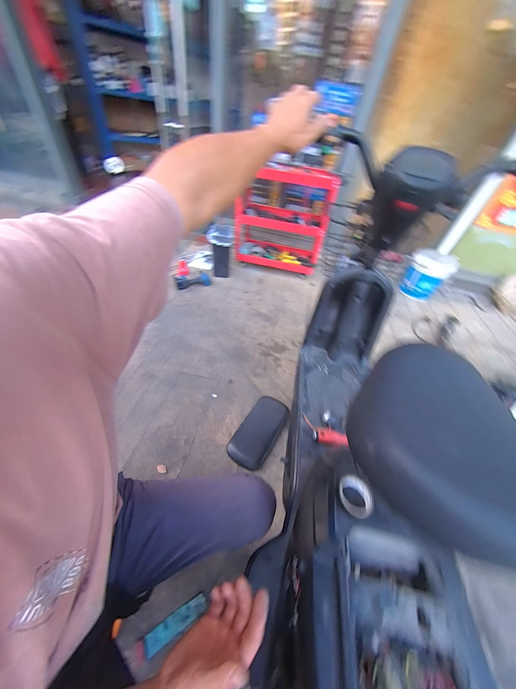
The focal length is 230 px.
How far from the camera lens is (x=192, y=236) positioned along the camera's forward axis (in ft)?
6.532

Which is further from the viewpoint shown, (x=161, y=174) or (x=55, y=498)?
(x=161, y=174)

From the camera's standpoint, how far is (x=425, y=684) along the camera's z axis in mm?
258

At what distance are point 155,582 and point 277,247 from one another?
208.4 centimetres

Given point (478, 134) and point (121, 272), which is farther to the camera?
point (478, 134)

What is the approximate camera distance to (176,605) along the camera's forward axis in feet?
2.027

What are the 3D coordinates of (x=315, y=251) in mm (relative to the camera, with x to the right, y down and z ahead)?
(478, -775, 1941)

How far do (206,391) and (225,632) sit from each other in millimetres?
820

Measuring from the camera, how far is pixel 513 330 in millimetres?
1652

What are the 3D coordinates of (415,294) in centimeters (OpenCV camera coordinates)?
(121.8, -38.8, 180.0)

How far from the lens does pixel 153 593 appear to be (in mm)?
624

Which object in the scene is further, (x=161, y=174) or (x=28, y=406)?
(x=161, y=174)

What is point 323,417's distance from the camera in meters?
0.698

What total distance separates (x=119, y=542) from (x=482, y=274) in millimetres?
2600

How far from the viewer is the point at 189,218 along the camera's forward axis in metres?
0.289

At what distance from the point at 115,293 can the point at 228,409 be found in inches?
34.52

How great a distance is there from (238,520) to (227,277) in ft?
5.245

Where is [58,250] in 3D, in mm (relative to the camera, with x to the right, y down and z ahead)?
(-159, -75, 186)

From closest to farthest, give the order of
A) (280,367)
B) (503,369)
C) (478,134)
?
1. (280,367)
2. (503,369)
3. (478,134)

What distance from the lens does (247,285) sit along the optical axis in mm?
1731

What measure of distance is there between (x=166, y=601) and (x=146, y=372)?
0.789 metres

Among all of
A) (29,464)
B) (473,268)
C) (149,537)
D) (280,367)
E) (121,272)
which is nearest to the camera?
(29,464)

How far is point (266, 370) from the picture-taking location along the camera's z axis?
47.83 inches
